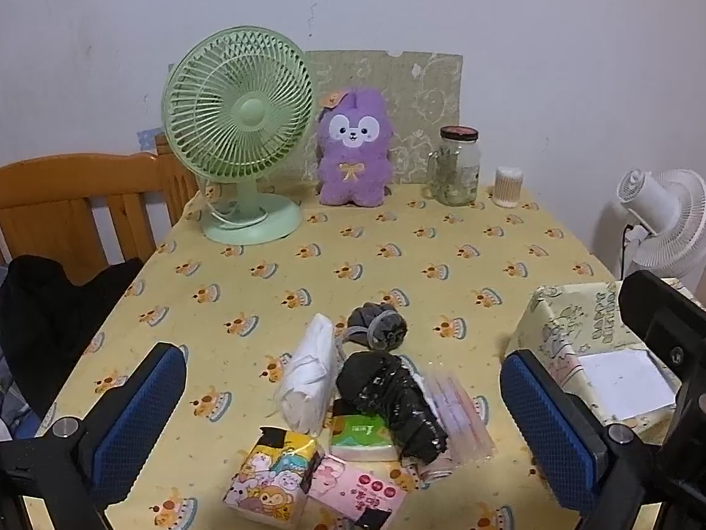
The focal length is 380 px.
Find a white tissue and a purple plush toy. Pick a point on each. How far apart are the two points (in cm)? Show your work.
White tissue: at (311, 373), depth ≈ 26.2 cm
Purple plush toy: at (356, 128), depth ≈ 66.9 cm
Offset across the image ≈ 29.5 cm
Depth offset = 66.9 − 26.2 = 40.7 cm
Total distance = √(offset across the image² + depth offset²) = √(29.5² + 40.7²) = 50.3 cm
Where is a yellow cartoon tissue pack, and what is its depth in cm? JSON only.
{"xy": [269, 486], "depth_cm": 21.7}
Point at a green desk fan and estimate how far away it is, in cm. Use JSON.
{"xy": [238, 103], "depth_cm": 44.5}
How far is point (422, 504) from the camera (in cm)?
22.6
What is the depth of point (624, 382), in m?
0.29
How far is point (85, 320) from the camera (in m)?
0.74
